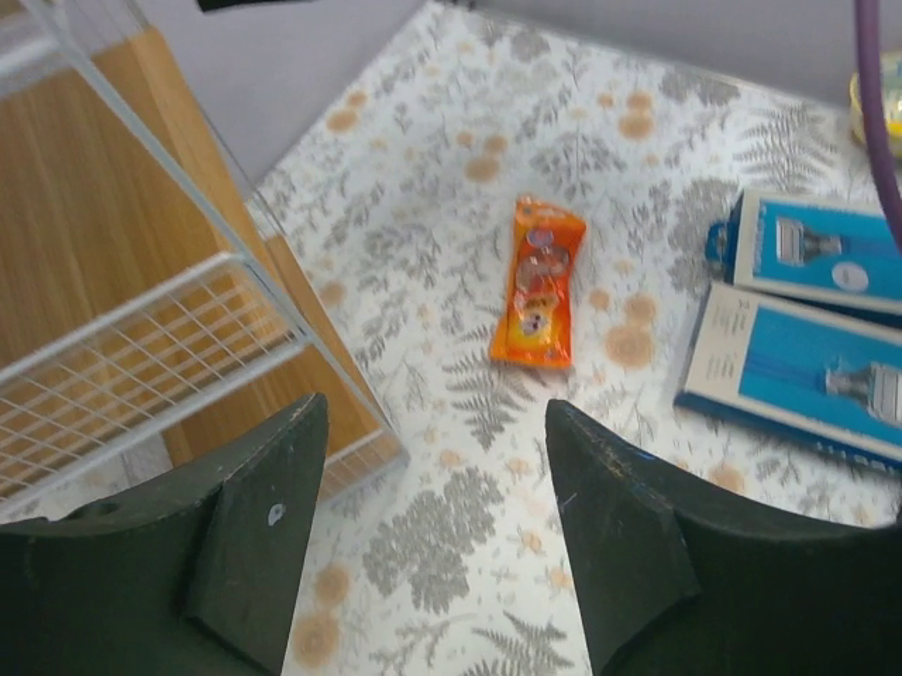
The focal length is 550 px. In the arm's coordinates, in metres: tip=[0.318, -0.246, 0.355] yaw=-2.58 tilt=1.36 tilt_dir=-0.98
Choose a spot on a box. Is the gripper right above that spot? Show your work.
Box: at (797, 372)
Where the gripper would land: (491, 558)
Error right in the picture ≈ 0.254 m
Error up in the picture ≈ 0.134 m
Picture right, in the arm's axes = (cos(yaw), sin(yaw)) = (cos(-2.58), sin(-2.58)) = (-0.846, -0.533)
Picture up, in the arm's axes = (-sin(yaw), cos(yaw)) = (0.533, -0.846)
Move = error right * picture right + error up * picture up = 0.254 * (-0.846, -0.533) + 0.134 * (0.533, -0.846) = (-0.143, -0.249) m
Target = tip + move = (0.318, -0.246) + (-0.143, -0.249) = (0.175, -0.495) m
Distance to move = sqrt((-0.143)^2 + (-0.249)^2) = 0.287 m
Lined up (within 0.02 m)? 0.287 >= 0.02, so no
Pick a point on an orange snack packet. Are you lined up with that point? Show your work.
Orange snack packet: at (533, 327)
Where the gripper would land: (491, 558)
Error right in the picture ≈ 0.047 m
Error up in the picture ≈ 0.195 m
Picture right, in the arm's axes = (cos(yaw), sin(yaw)) = (cos(-2.58), sin(-2.58)) = (-0.846, -0.533)
Picture up, in the arm's axes = (-sin(yaw), cos(yaw)) = (0.533, -0.846)
Move = error right * picture right + error up * picture up = 0.047 * (-0.846, -0.533) + 0.195 * (0.533, -0.846) = (0.064, -0.190) m
Target = tip + move = (0.318, -0.246) + (0.064, -0.190) = (0.382, -0.436) m
Distance to move = sqrt(0.064^2 + (-0.190)^2) = 0.200 m
Lined up (within 0.02 m)? 0.200 >= 0.02, so no
